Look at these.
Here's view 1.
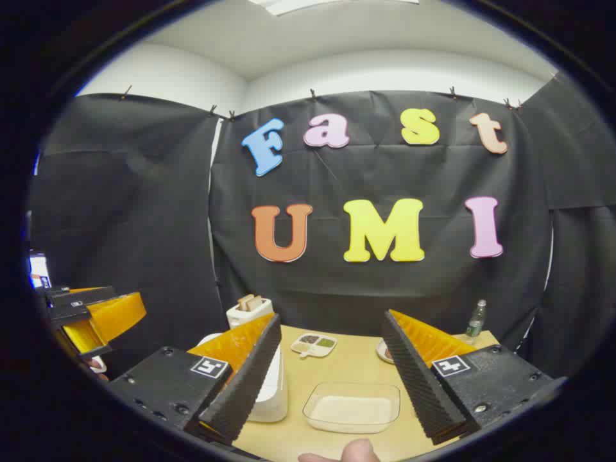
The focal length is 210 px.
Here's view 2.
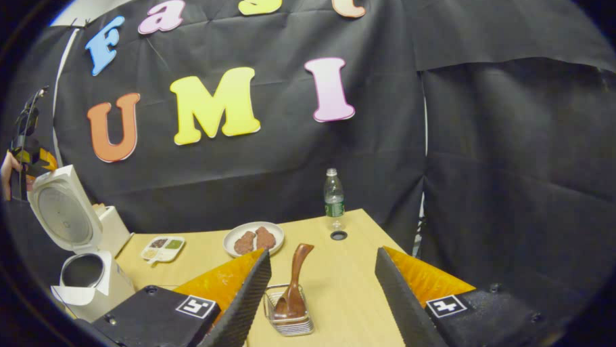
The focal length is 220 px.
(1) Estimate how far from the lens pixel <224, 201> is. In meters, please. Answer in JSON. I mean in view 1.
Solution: {"answer_m": 1.034}
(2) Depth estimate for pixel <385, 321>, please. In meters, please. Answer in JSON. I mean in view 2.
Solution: {"answer_m": 0.303}
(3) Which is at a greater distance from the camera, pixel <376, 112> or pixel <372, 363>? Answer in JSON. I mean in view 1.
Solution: {"answer": "pixel <376, 112>"}
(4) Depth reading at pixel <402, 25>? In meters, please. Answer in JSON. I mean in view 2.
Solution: {"answer_m": 0.752}
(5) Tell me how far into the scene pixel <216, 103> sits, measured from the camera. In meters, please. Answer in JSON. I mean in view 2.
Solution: {"answer_m": 0.755}
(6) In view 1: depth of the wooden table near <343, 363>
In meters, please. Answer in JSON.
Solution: {"answer_m": 0.568}
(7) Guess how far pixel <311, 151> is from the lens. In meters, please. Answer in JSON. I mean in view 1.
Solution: {"answer_m": 0.963}
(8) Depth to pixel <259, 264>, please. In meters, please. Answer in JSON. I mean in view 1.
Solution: {"answer_m": 1.006}
